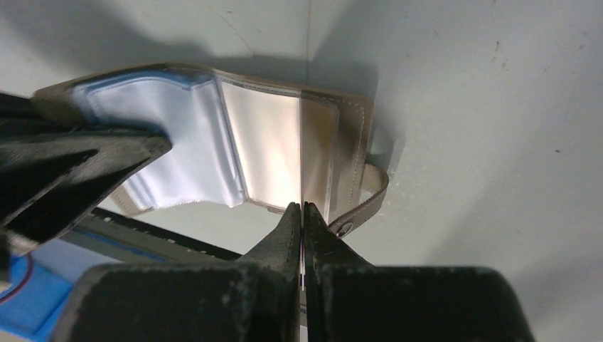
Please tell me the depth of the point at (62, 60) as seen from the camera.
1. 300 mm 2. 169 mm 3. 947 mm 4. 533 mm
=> 2
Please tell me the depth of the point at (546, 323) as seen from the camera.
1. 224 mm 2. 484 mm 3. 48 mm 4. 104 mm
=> 1
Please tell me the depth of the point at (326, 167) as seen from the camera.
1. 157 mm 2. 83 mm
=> 1
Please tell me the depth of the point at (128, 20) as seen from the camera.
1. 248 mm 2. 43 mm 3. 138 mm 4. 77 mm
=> 3
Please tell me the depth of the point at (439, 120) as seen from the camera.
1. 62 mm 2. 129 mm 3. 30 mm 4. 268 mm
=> 2
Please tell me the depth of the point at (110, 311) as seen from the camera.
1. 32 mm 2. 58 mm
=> 1
